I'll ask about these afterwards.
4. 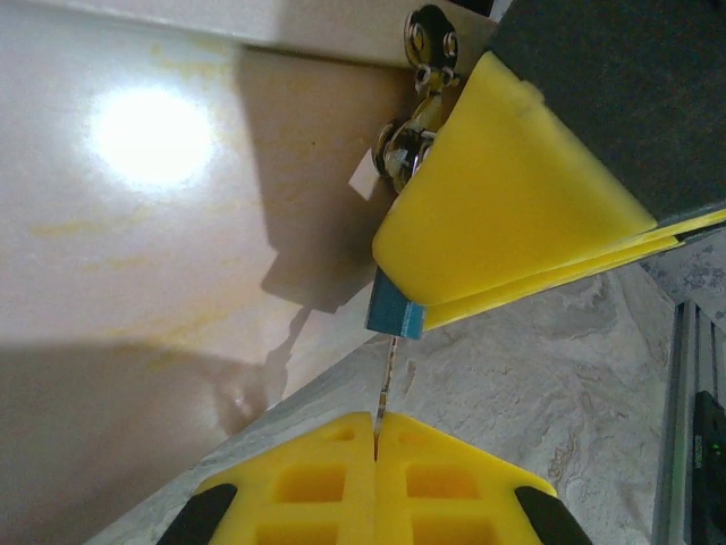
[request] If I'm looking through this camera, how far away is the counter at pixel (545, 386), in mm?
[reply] 331 mm
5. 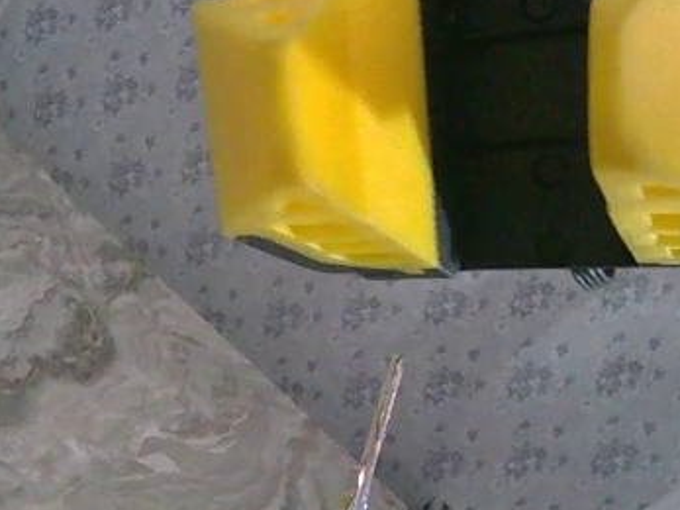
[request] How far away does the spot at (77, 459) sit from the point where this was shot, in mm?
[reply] 496 mm
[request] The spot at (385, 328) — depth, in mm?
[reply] 803 mm
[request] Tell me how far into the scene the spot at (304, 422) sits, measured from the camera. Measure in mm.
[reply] 746 mm
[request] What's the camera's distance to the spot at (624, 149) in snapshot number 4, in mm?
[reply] 60 mm
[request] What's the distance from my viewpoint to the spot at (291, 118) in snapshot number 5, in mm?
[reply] 80 mm
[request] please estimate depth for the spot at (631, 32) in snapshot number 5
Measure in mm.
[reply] 68 mm
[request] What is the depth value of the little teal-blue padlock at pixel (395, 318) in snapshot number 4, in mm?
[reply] 86 mm
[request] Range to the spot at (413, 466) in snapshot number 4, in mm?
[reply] 70 mm
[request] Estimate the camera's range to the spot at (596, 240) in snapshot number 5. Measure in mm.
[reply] 146 mm
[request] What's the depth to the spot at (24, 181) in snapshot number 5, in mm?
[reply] 744 mm
